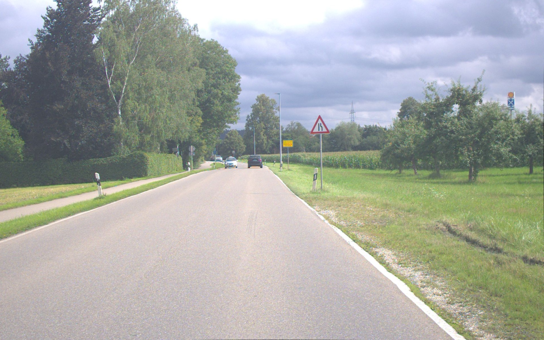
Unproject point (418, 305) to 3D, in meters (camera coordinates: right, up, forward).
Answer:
(1.50, -1.40, 9.83)

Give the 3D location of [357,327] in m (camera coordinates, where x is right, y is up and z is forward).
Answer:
(0.78, -1.42, 8.64)

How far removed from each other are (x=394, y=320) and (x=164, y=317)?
2.16 metres

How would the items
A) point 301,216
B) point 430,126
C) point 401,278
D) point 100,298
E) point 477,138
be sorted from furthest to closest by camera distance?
1. point 430,126
2. point 477,138
3. point 301,216
4. point 401,278
5. point 100,298

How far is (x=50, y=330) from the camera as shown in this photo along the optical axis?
333 inches

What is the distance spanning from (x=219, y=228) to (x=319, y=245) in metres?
4.00

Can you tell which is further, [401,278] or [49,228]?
[49,228]

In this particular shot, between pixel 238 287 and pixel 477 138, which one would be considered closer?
pixel 238 287

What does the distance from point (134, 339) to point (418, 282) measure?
16.1 feet

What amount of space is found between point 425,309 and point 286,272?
10.5ft

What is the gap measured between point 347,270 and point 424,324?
13.7ft

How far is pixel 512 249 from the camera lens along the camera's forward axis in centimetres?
1551

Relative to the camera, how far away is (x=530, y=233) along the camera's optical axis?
16.6 m

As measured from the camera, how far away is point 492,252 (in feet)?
49.5

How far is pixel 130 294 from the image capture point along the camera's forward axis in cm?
1039

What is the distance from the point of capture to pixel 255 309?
953 cm

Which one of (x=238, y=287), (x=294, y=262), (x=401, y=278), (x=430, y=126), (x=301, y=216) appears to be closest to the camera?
(x=238, y=287)

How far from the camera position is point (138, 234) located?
18.2m

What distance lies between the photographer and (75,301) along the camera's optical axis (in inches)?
399

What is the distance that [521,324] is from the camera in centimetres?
894

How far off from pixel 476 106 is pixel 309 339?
55.6 m

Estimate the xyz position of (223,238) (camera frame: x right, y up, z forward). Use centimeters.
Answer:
(-84, -127, 1726)

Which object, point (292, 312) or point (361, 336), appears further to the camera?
point (292, 312)
